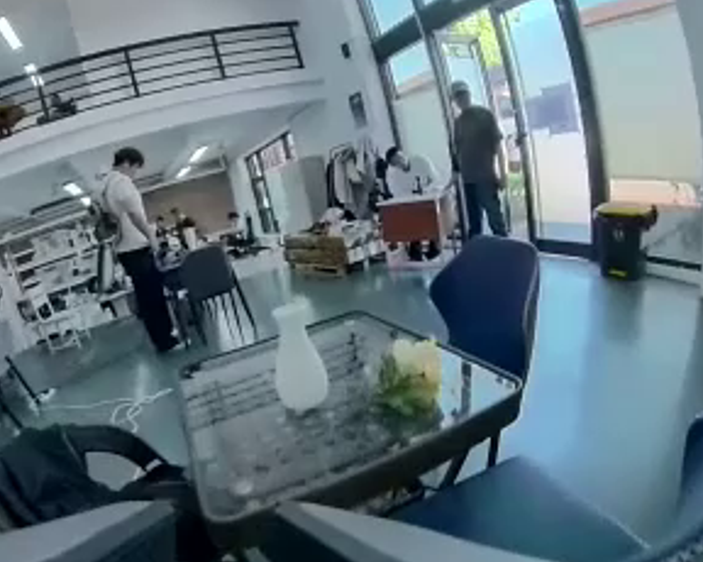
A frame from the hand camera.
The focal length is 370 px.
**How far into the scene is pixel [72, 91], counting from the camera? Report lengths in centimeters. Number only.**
390.6

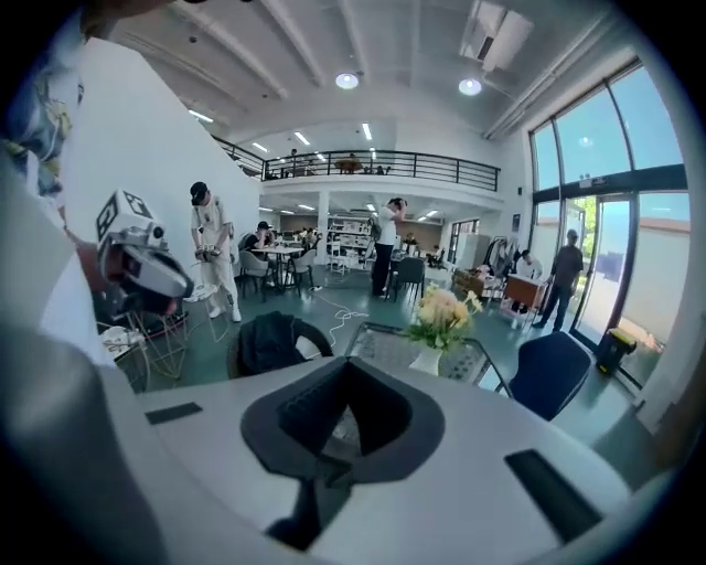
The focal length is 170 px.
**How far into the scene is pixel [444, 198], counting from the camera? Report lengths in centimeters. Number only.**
397.7

